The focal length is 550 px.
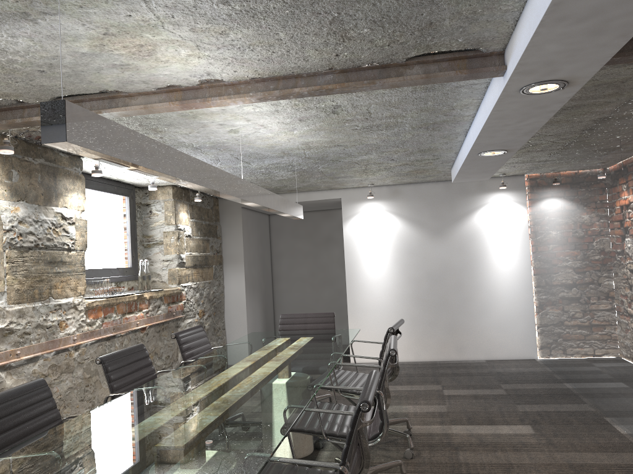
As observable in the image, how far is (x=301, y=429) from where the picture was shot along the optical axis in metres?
2.66

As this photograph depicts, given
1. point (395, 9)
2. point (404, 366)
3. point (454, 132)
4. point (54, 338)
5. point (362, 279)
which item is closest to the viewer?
point (395, 9)

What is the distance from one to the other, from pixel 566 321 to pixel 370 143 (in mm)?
2541

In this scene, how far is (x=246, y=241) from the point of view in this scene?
714 centimetres

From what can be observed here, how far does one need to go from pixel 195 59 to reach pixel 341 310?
616 cm

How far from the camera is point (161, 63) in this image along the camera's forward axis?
2.32 metres

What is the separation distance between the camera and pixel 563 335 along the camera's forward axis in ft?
16.9

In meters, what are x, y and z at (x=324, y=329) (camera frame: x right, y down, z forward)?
(0.07, 0.77, 4.55)

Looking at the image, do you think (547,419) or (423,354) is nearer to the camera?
(547,419)

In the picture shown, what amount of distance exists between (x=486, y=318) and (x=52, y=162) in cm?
489

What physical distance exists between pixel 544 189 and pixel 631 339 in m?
2.31

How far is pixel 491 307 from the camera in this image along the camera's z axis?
254 inches

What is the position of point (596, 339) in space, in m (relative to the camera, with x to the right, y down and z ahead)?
(2.15, 0.78, 4.20)

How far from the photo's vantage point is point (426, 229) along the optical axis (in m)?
6.60

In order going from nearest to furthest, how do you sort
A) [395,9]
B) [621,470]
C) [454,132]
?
[395,9] → [621,470] → [454,132]

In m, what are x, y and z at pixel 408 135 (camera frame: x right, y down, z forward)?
(0.67, -0.74, 3.98)

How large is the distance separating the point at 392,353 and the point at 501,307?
4.21 meters

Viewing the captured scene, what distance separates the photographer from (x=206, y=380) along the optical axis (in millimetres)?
2747

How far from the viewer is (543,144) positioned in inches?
181

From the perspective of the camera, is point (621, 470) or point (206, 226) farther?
point (206, 226)

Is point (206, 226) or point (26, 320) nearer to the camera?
point (26, 320)

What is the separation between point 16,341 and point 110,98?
1658 millimetres

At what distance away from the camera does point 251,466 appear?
1.55 metres
